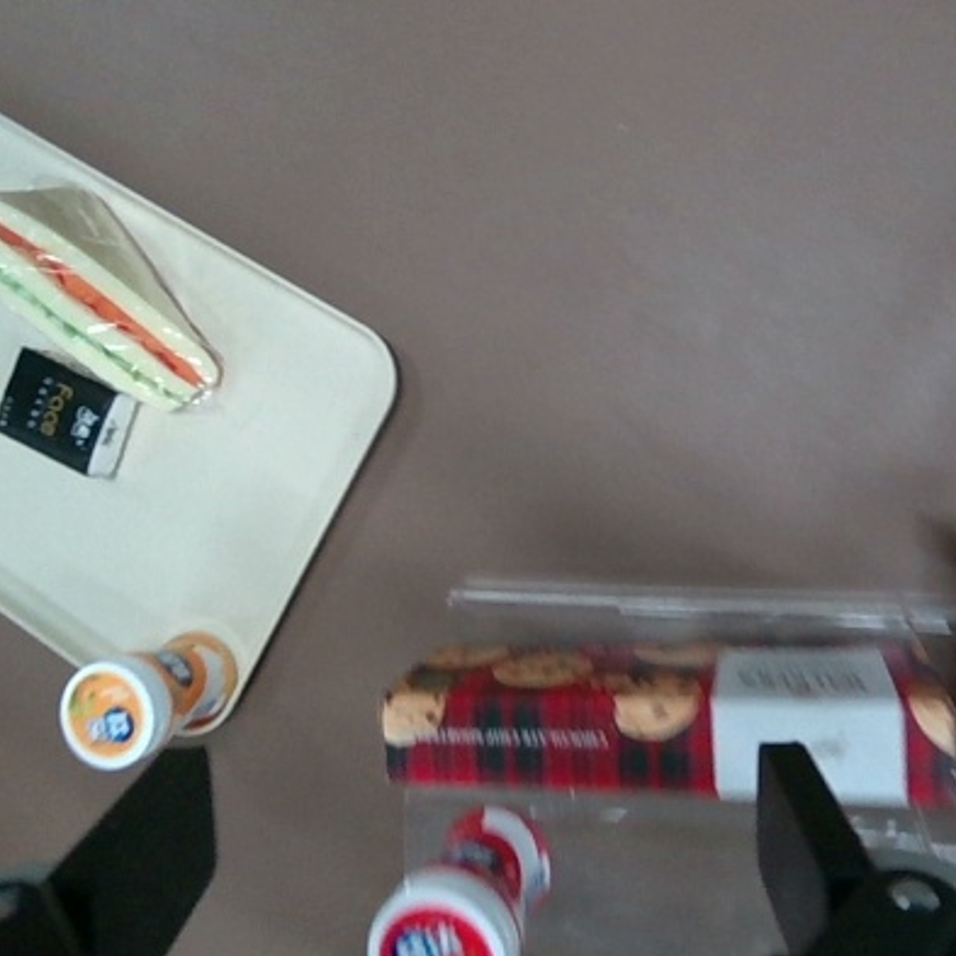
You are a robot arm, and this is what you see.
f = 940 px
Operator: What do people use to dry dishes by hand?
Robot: A dish towel.
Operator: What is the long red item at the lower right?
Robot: It is a red and black plaid package with cookies pictured on it.
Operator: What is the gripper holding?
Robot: Nothing, it looks empty.
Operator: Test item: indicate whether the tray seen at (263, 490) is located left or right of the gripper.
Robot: left
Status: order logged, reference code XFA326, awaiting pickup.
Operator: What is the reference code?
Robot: XFA326
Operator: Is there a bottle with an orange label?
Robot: Yes, there is.
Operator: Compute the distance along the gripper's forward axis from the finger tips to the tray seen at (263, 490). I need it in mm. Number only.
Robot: 388
